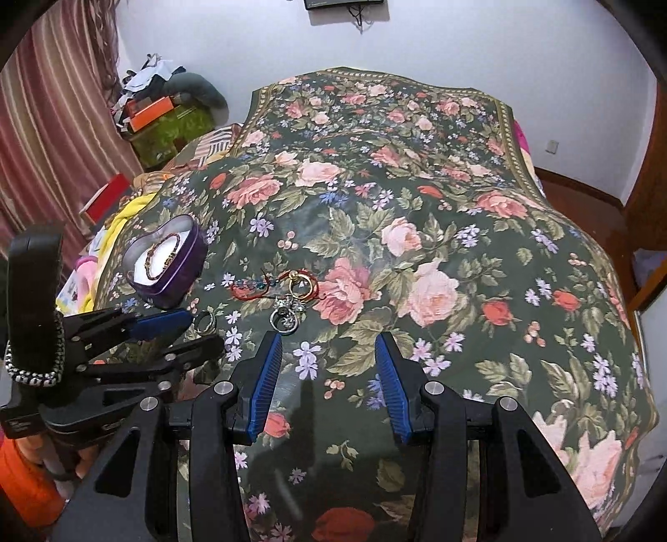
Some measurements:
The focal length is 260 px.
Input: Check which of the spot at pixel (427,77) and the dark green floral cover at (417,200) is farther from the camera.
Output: the spot at pixel (427,77)
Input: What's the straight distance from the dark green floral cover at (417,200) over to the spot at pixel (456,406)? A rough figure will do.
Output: approx. 19cm
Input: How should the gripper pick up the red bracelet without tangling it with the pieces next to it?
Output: Pinch it gently by its free red end and lift slowly, checking that it isn't caught on the metal rings.
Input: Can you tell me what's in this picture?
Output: A black gripper with blue pads reaches over a bed with a dark floral cover, where some jewelry and a purple container lie, with a striped curtain and a pile of things behind.
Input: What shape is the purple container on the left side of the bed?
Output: Heart-shaped
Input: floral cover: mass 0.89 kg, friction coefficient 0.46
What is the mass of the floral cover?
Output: 0.89 kg
